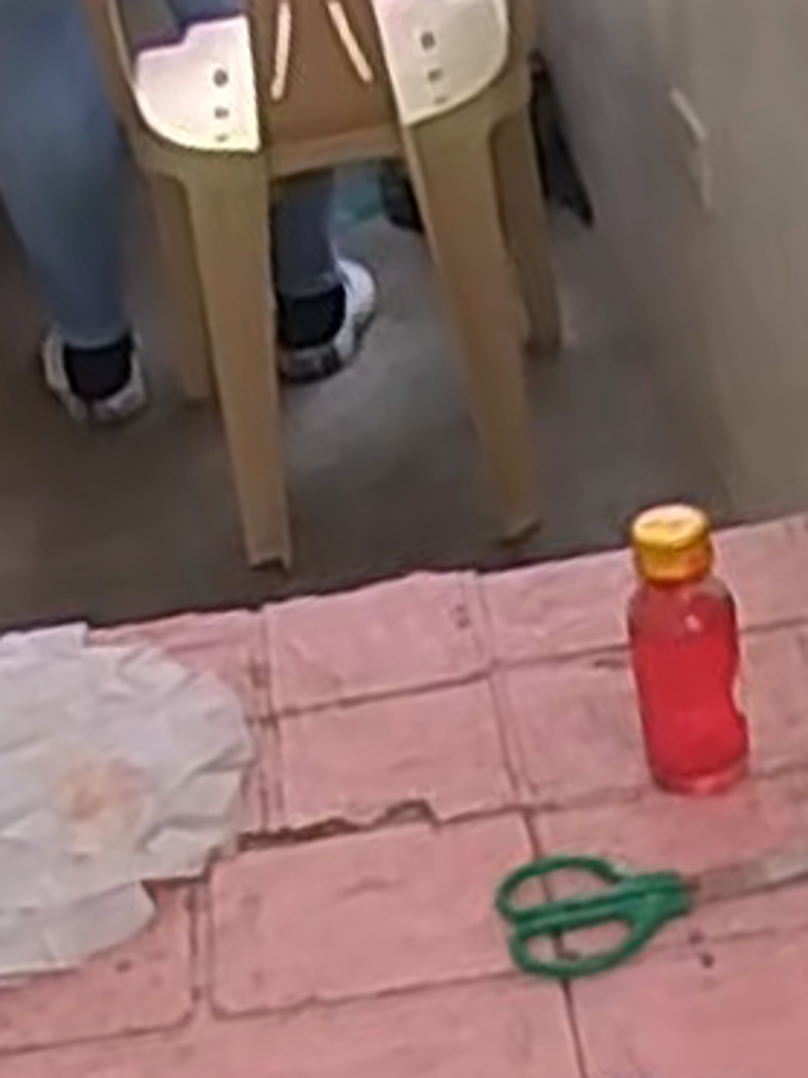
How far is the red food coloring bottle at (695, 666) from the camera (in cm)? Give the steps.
Edges: (671, 502), (699, 794)
Physical size ≈ 8.6 cm
Size in pixels = √((699 − 671)² + (794 − 502)²) = 293 px
Focal length ≈ 2160 px
Depth = focal length × physical size ÷ size in pixels = 2160 × 8.6 ÷ 293 = 63.4 cm
